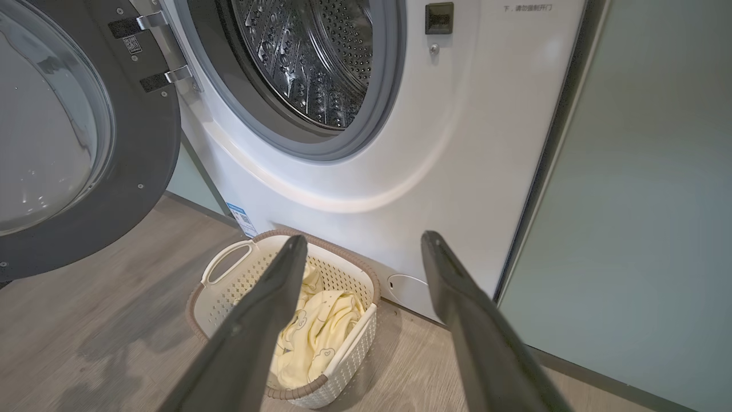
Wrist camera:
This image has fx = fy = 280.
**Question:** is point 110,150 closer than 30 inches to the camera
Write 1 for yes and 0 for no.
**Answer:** 1

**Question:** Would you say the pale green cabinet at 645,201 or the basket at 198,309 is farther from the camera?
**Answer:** The basket, it's more distant.

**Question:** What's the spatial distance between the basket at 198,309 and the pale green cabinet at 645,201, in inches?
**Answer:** About 22 inches apart.

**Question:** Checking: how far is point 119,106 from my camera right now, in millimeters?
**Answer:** Looks like 364 millimeters.

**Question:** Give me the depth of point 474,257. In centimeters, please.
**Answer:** Looks like 33 centimeters.

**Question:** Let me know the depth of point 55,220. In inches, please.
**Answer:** That's 14 inches.

